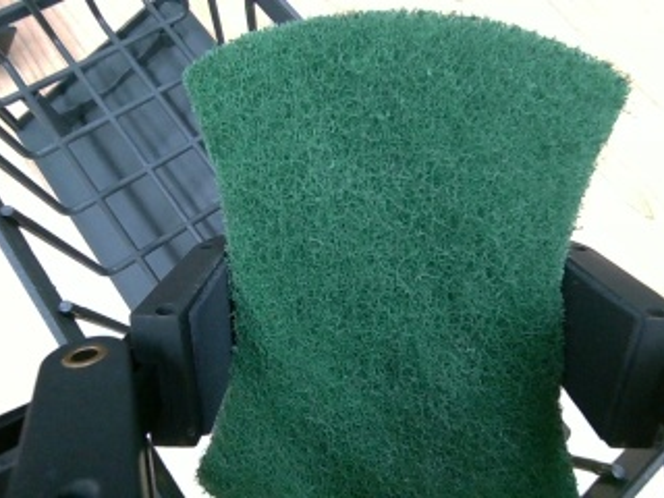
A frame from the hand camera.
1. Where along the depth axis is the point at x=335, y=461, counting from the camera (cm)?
Approx. 7.9 centimeters
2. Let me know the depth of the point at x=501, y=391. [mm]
Approx. 74 millimeters
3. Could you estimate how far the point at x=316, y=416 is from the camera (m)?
Approx. 0.077 meters
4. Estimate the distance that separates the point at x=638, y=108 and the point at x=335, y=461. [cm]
Approx. 26.6 centimeters
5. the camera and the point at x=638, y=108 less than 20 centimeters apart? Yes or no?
No
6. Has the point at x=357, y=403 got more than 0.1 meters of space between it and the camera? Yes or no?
No
